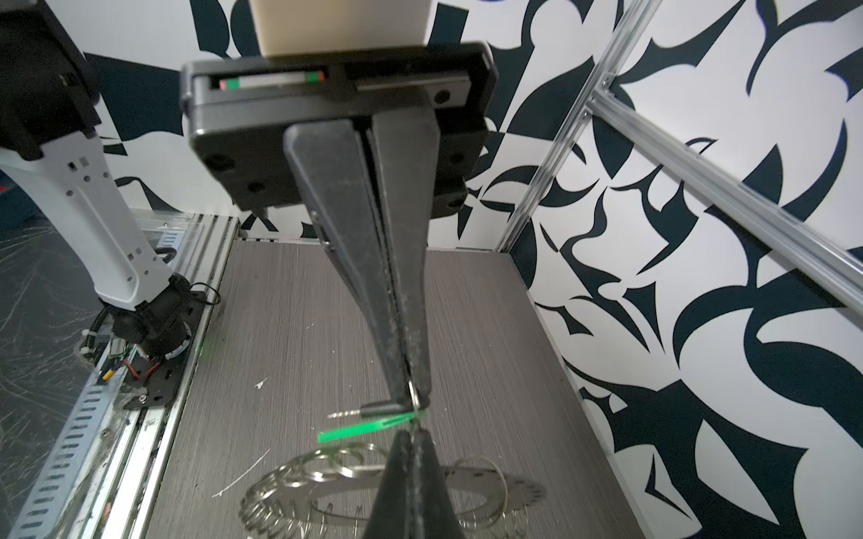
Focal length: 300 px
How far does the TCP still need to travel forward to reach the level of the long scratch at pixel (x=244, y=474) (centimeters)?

19.6 cm

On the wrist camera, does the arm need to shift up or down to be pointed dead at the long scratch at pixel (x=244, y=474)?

Down

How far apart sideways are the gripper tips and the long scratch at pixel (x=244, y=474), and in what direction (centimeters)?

22.8 cm left

